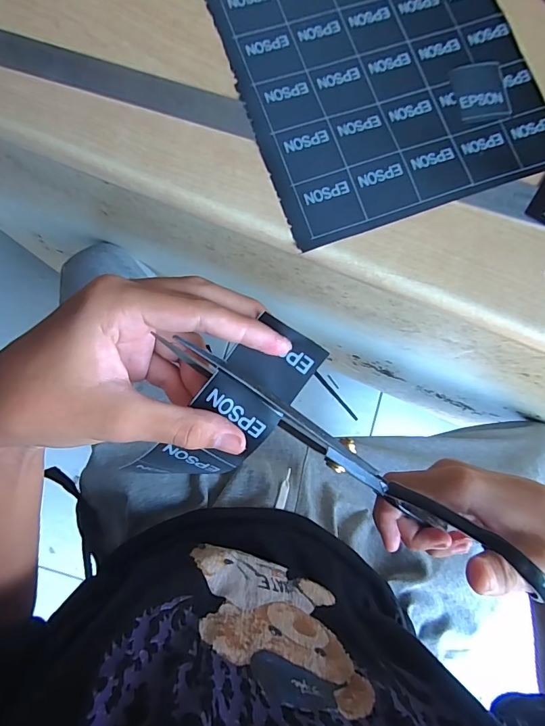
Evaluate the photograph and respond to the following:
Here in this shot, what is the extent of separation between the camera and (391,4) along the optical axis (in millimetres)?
305

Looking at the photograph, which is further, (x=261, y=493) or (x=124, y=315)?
(x=261, y=493)

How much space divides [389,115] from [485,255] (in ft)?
0.399

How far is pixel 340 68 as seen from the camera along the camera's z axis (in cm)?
29.4

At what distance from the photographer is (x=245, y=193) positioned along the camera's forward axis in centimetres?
27.8

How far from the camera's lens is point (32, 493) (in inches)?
8.97

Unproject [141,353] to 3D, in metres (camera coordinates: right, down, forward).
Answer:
(-0.067, -0.005, 0.209)

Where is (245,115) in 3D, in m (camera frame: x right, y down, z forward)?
(-0.019, -0.173, 0.284)

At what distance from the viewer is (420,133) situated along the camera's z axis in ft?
0.952

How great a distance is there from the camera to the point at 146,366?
212mm

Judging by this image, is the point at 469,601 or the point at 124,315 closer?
the point at 124,315

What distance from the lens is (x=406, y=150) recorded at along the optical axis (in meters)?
0.287

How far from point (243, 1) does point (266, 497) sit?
0.415m

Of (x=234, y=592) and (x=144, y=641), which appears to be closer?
(x=144, y=641)

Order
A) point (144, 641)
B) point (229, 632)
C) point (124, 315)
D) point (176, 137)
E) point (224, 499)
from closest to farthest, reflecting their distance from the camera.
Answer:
point (124, 315) < point (144, 641) < point (229, 632) < point (176, 137) < point (224, 499)

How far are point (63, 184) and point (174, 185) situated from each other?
20.5cm

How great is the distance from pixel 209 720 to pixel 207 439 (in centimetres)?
13.0

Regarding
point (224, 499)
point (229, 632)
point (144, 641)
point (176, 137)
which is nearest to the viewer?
point (144, 641)

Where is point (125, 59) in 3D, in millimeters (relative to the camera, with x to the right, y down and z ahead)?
(-103, -213, 286)

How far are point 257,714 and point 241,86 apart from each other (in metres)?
0.382

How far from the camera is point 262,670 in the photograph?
236 millimetres

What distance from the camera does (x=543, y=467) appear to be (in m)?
0.521

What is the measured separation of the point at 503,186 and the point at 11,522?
1.238ft
